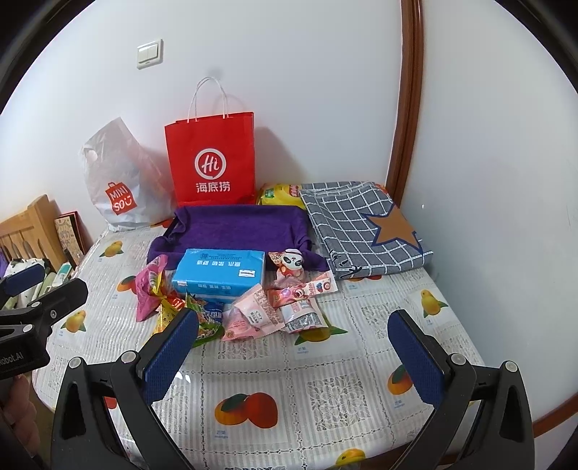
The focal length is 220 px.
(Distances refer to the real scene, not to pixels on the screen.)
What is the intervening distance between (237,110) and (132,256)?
486 mm

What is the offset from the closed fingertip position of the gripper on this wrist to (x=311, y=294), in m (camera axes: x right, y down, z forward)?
(0.030, 0.047, 0.245)

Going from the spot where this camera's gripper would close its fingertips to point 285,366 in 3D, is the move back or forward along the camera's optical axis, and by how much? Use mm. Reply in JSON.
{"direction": "forward", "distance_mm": 155}

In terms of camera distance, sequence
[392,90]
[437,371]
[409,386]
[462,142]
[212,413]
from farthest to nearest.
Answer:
[392,90] → [462,142] → [409,386] → [212,413] → [437,371]

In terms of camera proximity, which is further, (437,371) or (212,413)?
(212,413)

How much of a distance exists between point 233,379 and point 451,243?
59.7 cm

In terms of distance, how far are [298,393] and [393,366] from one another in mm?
150

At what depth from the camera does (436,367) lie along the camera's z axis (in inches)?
2.37

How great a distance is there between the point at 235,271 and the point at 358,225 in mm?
341

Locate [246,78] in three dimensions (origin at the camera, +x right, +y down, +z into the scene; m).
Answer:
(-0.131, -0.468, 0.485)

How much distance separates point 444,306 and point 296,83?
0.679 m

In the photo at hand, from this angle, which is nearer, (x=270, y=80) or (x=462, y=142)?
(x=462, y=142)

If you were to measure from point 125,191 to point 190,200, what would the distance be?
0.197 meters

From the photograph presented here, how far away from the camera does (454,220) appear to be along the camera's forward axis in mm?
476

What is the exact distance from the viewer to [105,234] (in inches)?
19.85

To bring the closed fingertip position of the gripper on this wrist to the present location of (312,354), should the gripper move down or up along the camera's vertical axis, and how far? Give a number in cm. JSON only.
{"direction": "down", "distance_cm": 12.4}

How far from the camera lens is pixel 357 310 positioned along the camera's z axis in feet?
1.222

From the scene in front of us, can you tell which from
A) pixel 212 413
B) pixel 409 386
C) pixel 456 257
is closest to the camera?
pixel 212 413

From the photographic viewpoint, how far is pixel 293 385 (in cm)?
26.2

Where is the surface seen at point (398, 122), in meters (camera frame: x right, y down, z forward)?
(0.350, -0.410, 0.597)

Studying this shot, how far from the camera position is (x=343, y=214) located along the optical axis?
58.2 centimetres

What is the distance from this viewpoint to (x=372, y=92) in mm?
542

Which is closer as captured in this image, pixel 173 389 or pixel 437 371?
pixel 437 371

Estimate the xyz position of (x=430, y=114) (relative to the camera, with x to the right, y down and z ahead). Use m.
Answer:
(0.410, -0.394, 0.487)

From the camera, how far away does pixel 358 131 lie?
2.042 ft

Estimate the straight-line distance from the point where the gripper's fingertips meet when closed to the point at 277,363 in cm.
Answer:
20.7

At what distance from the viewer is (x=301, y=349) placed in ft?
1.007
